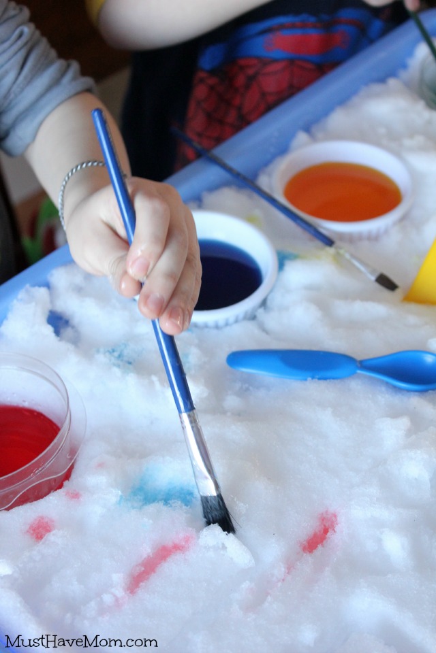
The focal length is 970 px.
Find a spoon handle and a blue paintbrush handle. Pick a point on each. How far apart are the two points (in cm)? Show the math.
Spoon handle: pixel (293, 362), depth ≈ 49.4 cm
Blue paintbrush handle: pixel (129, 225), depth ≈ 45.1 cm
Gap in the image plane ≈ 10.3 cm
Depth gap = 49.4 - 45.1 = 4.3 cm
Distance = √(gap in the image plane² + depth gap²) = √(10.3² + 4.3²) = 11.2 cm
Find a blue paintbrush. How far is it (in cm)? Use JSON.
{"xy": [170, 357], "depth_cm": 43.8}
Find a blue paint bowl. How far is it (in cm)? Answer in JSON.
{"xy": [232, 269], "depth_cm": 54.9}
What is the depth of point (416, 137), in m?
0.62
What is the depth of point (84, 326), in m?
0.52
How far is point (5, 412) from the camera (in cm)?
48.9
